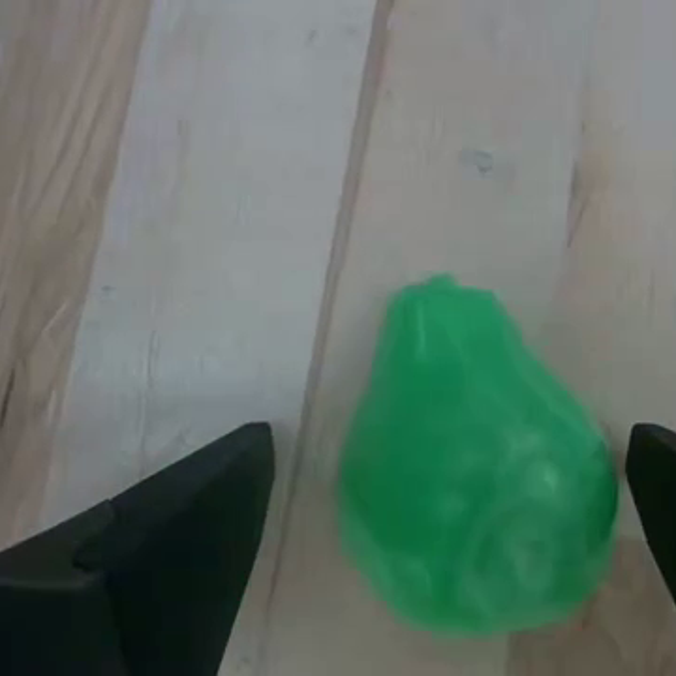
From the image, the width of the green pear is estimated at 4.7 centimetres.
The green pear sits 9.3 centimetres from the camera.
